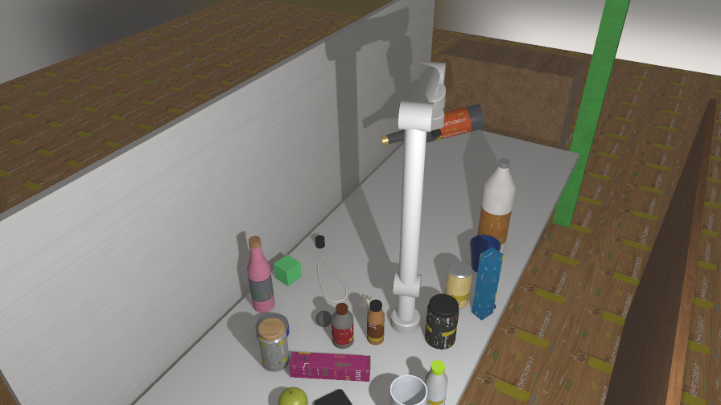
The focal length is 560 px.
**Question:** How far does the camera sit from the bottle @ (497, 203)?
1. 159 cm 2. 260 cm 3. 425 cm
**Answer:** 1. 159 cm

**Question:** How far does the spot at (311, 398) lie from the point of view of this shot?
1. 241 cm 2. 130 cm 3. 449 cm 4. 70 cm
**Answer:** 2. 130 cm

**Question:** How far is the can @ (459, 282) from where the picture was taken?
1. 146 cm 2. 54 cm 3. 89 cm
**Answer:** 1. 146 cm

